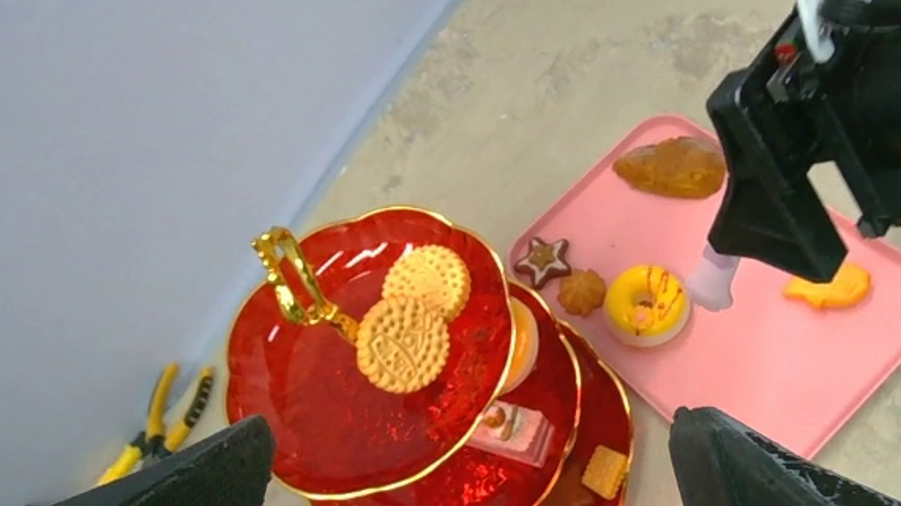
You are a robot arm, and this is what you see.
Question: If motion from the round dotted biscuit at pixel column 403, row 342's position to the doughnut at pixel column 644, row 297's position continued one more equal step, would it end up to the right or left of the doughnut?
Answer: right

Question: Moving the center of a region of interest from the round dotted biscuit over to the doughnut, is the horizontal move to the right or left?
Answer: right

